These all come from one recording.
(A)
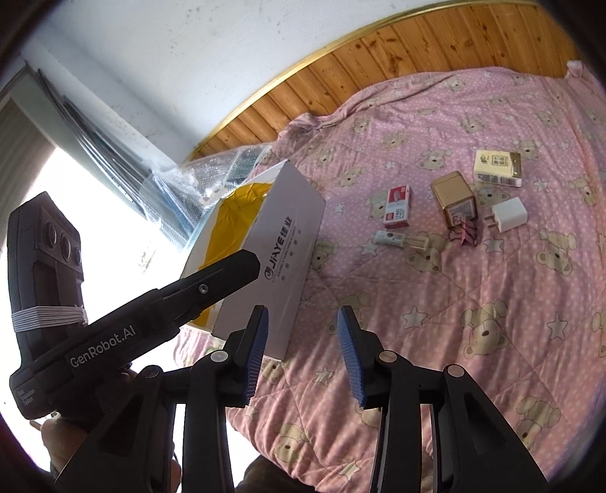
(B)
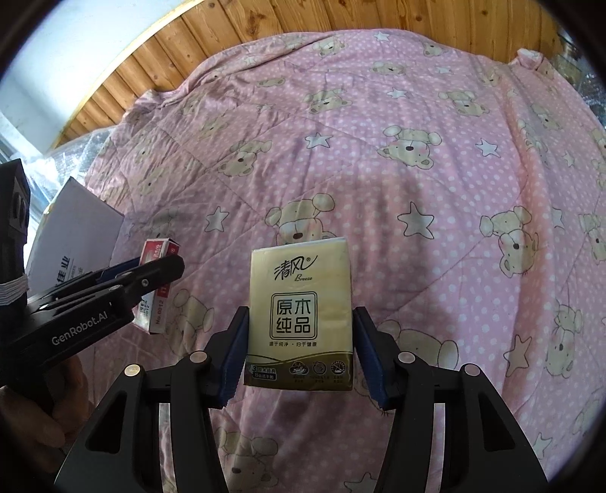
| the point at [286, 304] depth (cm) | 10.5 |
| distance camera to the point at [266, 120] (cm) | 25.7 |
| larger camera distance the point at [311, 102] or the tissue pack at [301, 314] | point at [311, 102] |
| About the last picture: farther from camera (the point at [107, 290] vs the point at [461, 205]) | point at [461, 205] |
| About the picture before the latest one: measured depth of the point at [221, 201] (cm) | 50.8 |
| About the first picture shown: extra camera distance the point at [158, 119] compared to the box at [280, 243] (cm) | 50.2 |
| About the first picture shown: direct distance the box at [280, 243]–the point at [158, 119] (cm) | 103.3 |
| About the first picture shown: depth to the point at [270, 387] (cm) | 28.5 |
